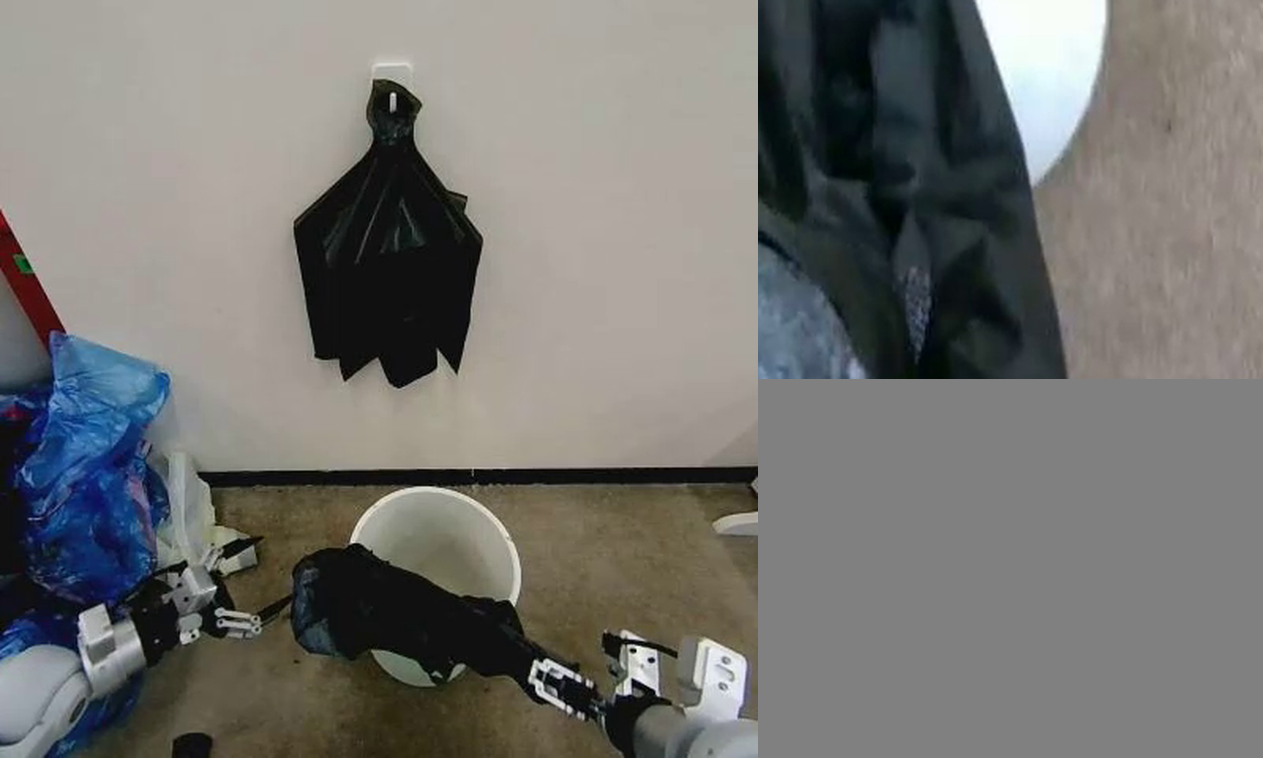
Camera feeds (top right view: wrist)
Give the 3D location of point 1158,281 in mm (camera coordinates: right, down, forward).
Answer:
(95, 44, 389)

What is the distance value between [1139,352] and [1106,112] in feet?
0.390

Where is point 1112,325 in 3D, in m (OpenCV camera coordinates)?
(0.067, 0.067, 0.401)

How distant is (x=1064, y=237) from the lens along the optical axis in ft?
1.368

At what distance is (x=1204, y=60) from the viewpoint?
38.1 centimetres

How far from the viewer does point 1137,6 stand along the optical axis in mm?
401

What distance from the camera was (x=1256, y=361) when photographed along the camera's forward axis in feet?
1.181

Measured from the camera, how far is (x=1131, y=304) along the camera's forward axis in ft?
1.299

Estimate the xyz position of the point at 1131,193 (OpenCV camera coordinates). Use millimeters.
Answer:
(79, 2, 398)

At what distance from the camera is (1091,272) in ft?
1.340

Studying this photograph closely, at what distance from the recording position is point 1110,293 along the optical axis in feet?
1.319

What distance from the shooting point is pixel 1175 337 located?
38.3 cm

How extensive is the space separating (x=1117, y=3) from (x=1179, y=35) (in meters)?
0.044

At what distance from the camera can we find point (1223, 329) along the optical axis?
0.369 meters
